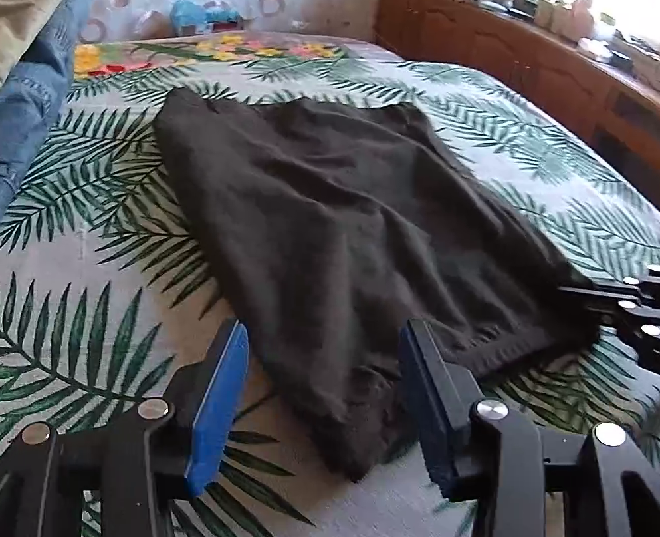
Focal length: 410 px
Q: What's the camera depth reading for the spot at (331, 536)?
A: Around 11.7 centimeters.
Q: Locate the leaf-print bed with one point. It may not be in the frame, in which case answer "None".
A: (1, 331)
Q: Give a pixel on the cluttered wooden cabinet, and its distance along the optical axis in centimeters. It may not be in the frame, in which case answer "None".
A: (533, 51), 118.4 centimeters
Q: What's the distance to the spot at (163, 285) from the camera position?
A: It's 17.9 centimeters away.
